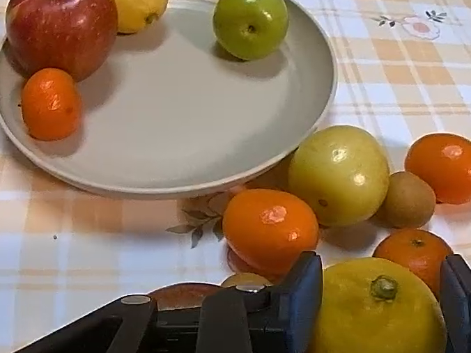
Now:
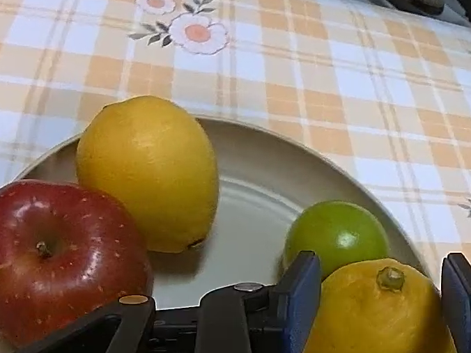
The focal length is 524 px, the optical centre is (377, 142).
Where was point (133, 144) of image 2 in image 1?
out of view
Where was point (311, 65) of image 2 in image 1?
out of view
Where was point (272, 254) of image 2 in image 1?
[212, 37]
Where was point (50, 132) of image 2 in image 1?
out of view
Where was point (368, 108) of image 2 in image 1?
out of view
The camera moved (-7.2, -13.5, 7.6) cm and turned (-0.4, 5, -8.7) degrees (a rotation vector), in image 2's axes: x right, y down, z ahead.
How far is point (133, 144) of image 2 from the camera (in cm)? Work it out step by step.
Same point in image 1: out of view, so can't triangulate
Depth by eye ≈ 17.2 cm
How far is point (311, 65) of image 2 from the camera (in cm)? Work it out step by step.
Same point in image 1: out of view, so can't triangulate
Depth by eye ≈ 33.4 cm
